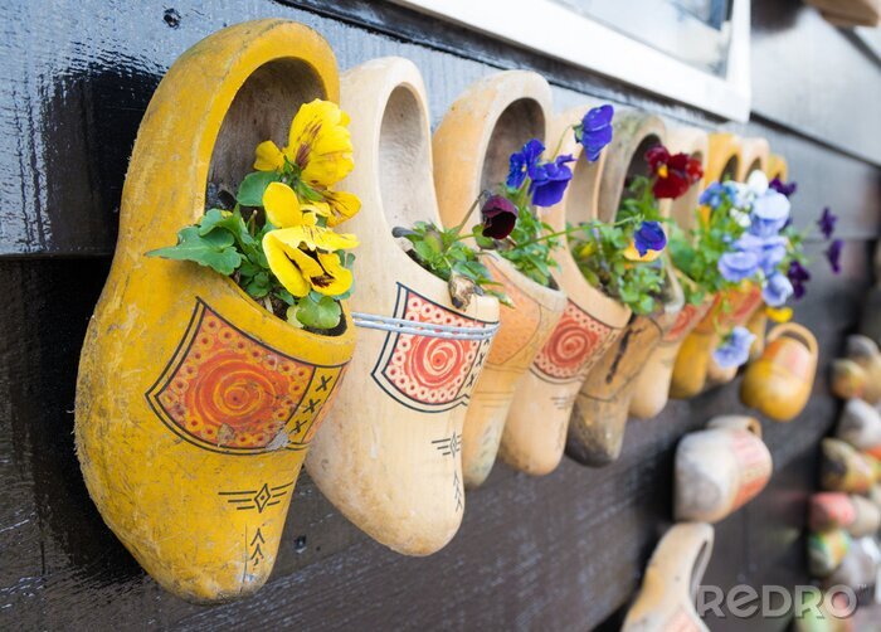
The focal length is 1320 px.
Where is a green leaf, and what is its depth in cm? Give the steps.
Position in the image: (204, 249)
Edge pixels: (150, 251), (241, 254)
Span in pixels = √((241 - 150)² + (254 - 251)²) = 91 px
Real span ≈ 4.4 cm
Distance from the camera = focal length × real span / span in pixels = 1320 × 4.4 / 91 = 63.8 cm
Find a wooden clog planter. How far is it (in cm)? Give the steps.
Position in the image: (202, 338)
Edge pixels: (181, 594), (227, 30)
Span in pixels = √((227 - 181)² + (594 - 30)²) = 566 px
Real span ≈ 28.6 cm
Distance from the camera = focal length × real span / span in pixels = 1320 × 28.6 / 566 = 66.7 cm
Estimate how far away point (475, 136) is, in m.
0.867
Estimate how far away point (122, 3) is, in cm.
73.9
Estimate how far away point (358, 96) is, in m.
0.779
